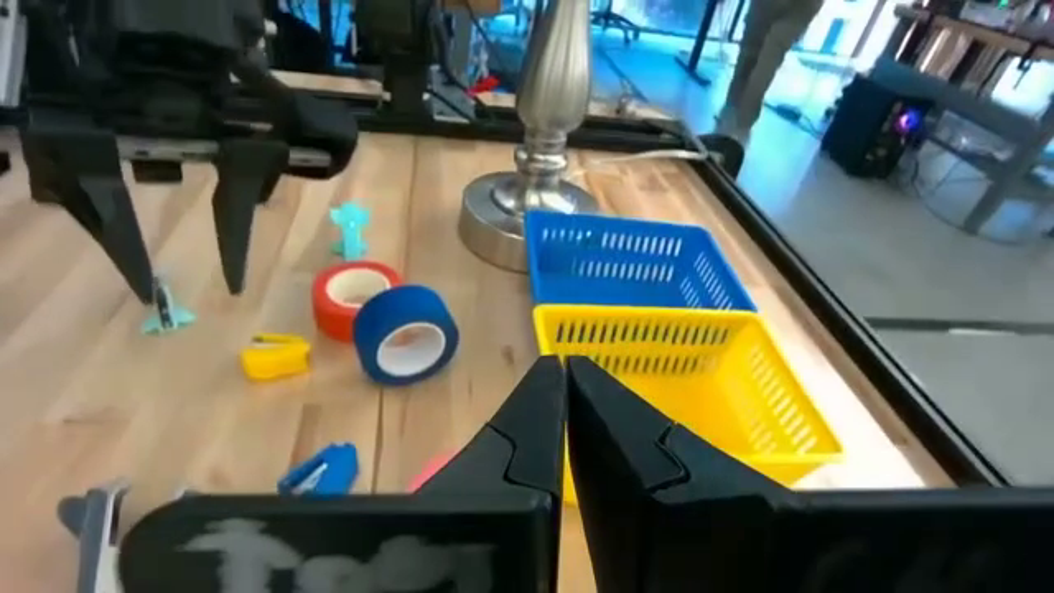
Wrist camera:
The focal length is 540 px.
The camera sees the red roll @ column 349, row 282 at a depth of 380 millimetres.
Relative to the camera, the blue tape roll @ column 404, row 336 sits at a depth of 330 millimetres.
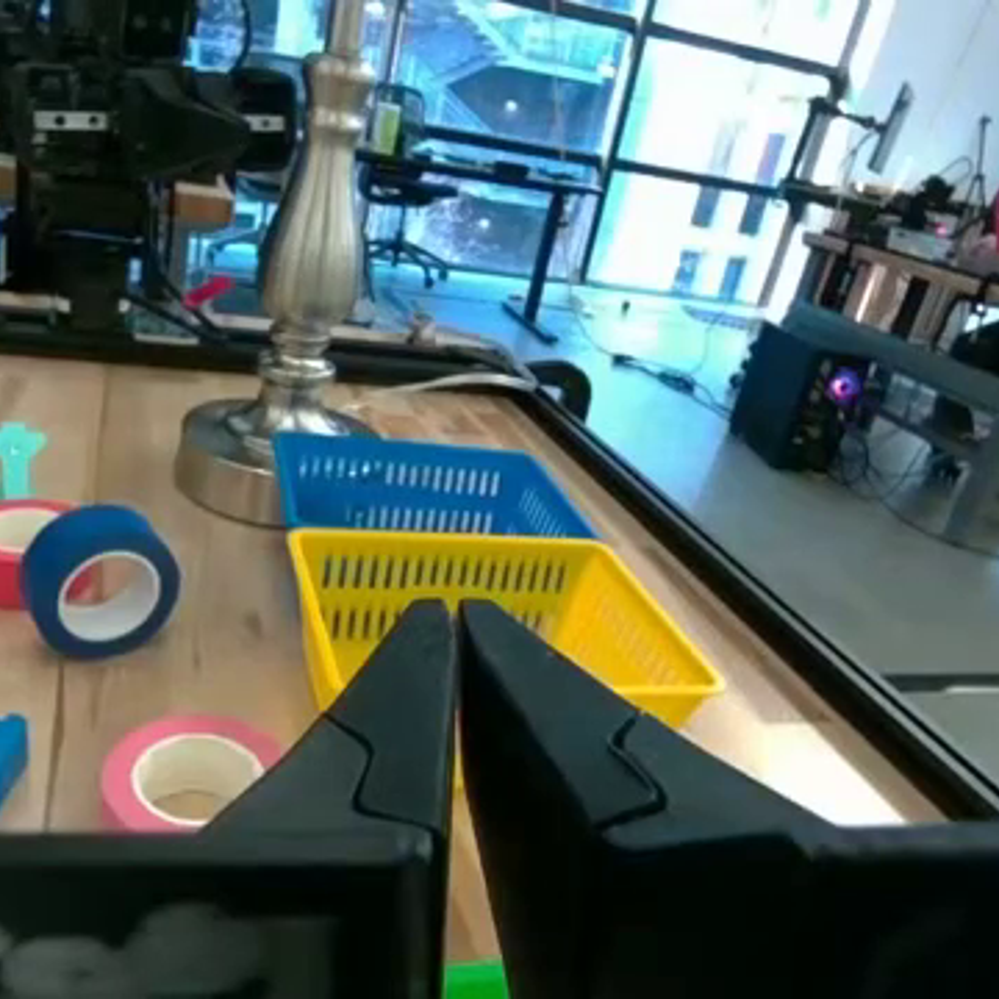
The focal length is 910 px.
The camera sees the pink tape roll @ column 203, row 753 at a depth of 312 millimetres.
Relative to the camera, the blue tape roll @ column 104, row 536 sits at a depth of 358 millimetres.
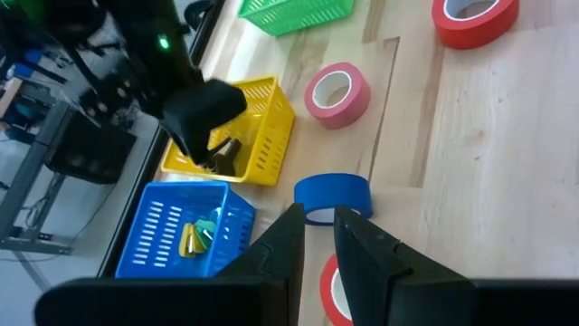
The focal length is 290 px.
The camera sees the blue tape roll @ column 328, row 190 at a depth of 209 millimetres.
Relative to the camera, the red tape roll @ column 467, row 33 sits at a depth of 231 millimetres.
